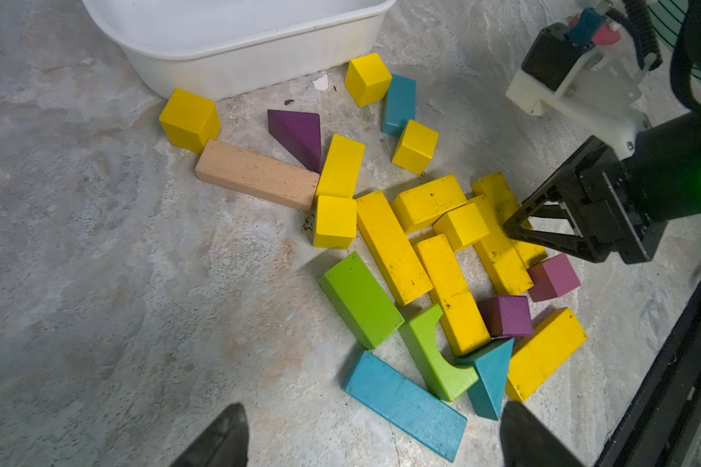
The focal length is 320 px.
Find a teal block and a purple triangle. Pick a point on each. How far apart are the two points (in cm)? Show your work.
Teal block: at (378, 386), depth ≈ 22.2 cm
Purple triangle: at (293, 127), depth ≈ 25.5 cm
Gap across the image ≈ 19.2 cm
Depth gap = 25.5 - 22.2 = 3.3 cm
Distance = sqrt(gap across the image^2 + depth gap^2) = sqrt(19.2^2 + 3.3^2) = 19.5 cm
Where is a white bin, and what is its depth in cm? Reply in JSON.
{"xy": [227, 19], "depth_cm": 30.0}
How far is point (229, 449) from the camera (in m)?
0.08
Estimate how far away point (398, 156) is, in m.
0.29
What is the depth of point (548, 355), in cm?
26.2
